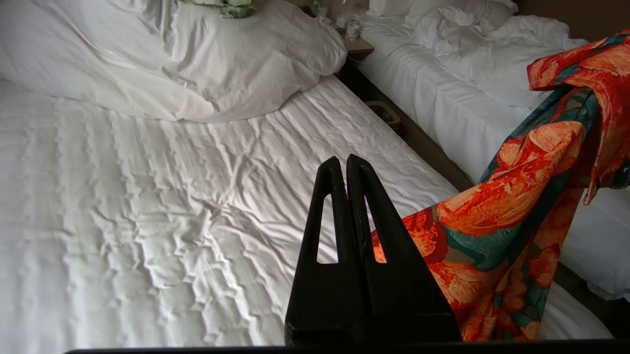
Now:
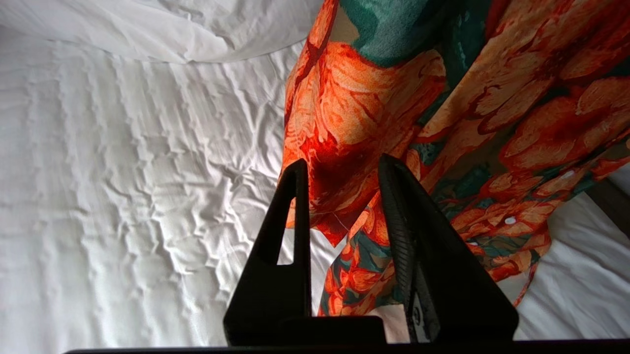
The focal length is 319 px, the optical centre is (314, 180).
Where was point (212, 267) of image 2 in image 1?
[189, 283]
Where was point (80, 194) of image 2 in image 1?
[67, 219]
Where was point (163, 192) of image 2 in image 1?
[148, 219]
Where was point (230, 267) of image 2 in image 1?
[206, 282]
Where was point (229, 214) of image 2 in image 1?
[207, 238]
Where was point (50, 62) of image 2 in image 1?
[52, 112]
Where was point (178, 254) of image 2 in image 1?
[158, 271]
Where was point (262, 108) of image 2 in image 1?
[240, 158]
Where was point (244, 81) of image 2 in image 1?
[225, 138]
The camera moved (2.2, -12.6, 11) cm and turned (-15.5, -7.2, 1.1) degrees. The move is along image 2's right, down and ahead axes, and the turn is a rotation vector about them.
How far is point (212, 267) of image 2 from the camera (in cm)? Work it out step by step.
Match in image 1: (189, 283)
Lens distortion: small
Without the rotation = (189, 283) rotated by (15.5, 7.2, -1.1) degrees = (239, 193)
Shift in y = 193 - 267 = -74 px
Pixels from centre = 193 - 180 = 13 px
Depth = (focal length * move down - pixels from centre * move ahead) / shift = (319 * (-12.6) - 13 * 11) / (-74) = (-4019.4 - 143) / (-74) = -4162.4 / (-74) = 56.2 cm
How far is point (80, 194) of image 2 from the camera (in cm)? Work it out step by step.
Match in image 1: (67, 219)
Lens distortion: small
Without the rotation = (67, 219) rotated by (15.5, 7.2, -1.1) degrees = (125, 136)
Shift in y = 136 - 194 = -58 px
Pixels from centre = 136 - 180 = -44 px
Depth = (focal length * move down - pixels from centre * move ahead) / shift = (319 * (-12.6) - (-44) * 11) / (-58) = (-4019.4 - (-484)) / (-58) = -3535.4 / (-58) = 61.0 cm
